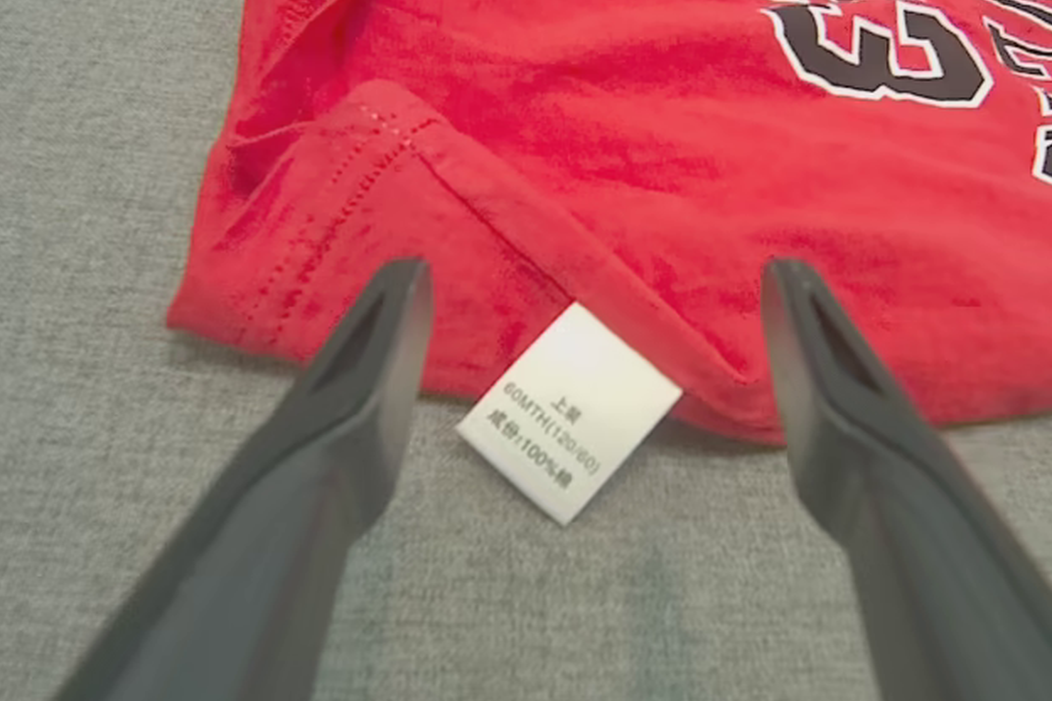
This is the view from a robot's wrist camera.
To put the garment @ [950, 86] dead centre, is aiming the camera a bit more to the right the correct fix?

yes

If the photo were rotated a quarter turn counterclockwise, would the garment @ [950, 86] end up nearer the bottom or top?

top

